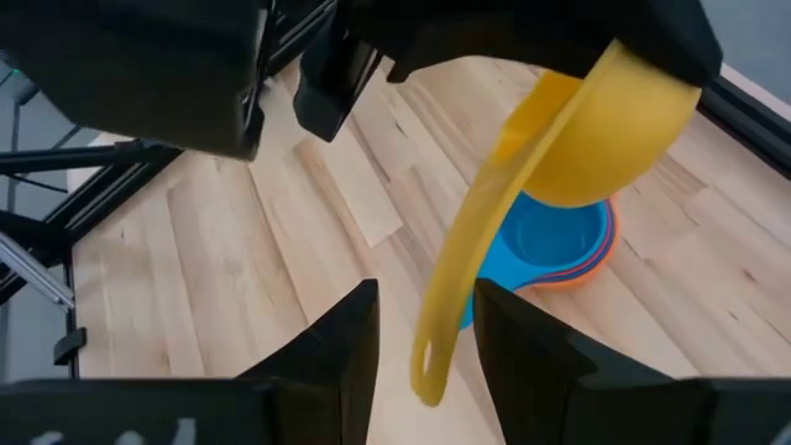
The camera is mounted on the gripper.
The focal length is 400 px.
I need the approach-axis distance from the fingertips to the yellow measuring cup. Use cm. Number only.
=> 1.1
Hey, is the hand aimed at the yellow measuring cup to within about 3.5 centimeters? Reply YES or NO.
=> NO.
